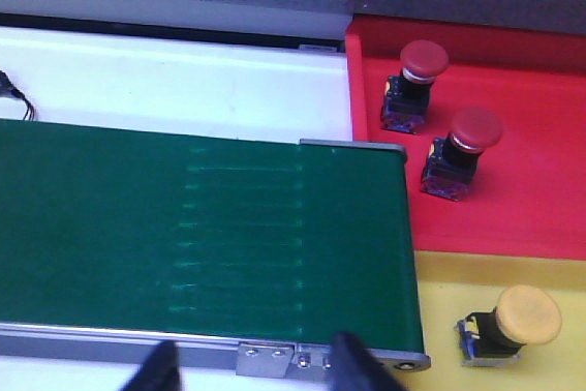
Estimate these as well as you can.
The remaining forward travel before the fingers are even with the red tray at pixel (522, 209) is 31.8 cm.
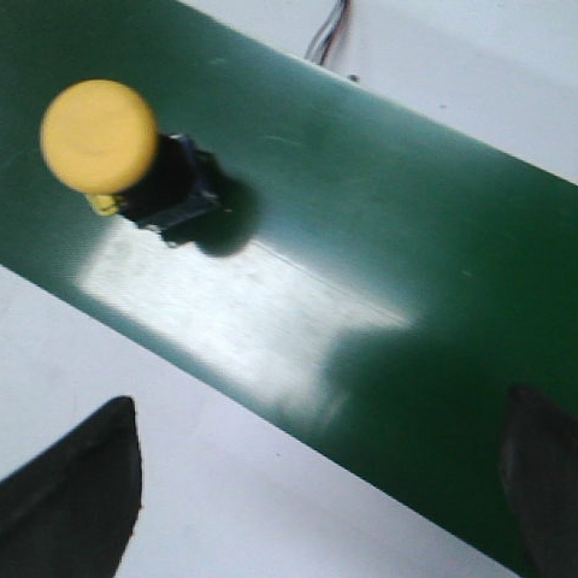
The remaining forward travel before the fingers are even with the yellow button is 5.8 cm.
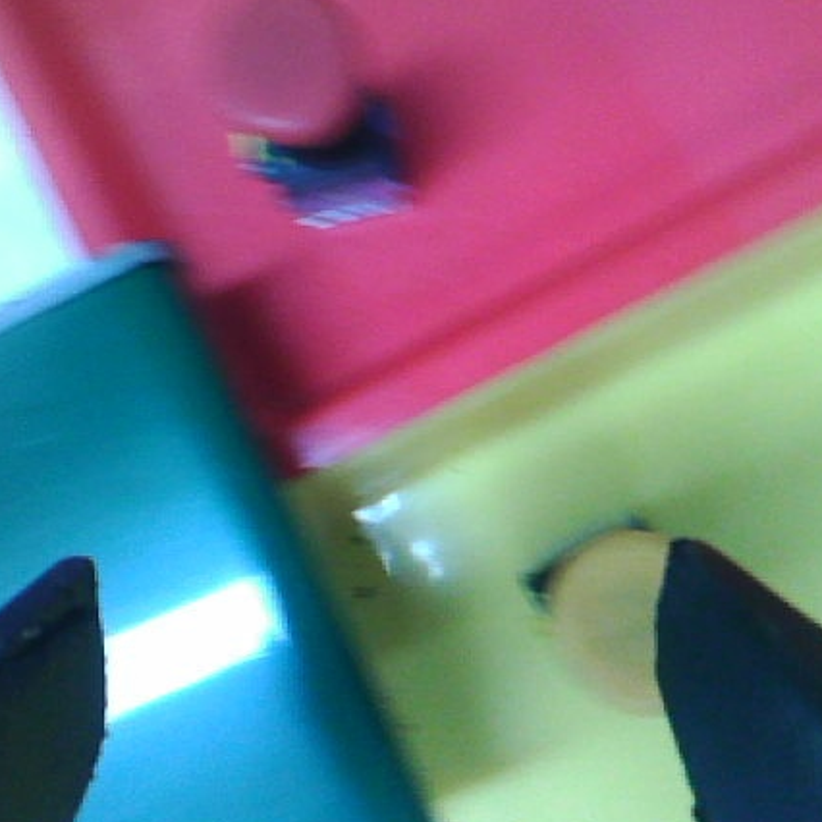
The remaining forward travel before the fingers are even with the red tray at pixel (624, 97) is 20.5 cm.
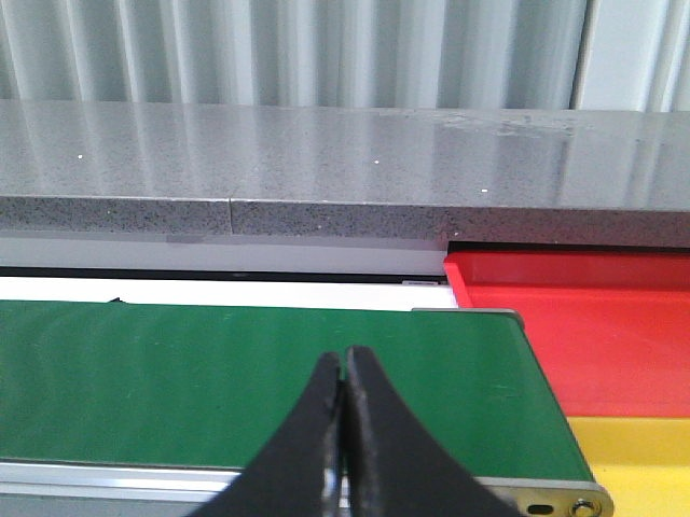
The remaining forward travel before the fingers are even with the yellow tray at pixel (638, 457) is 17.1 cm.
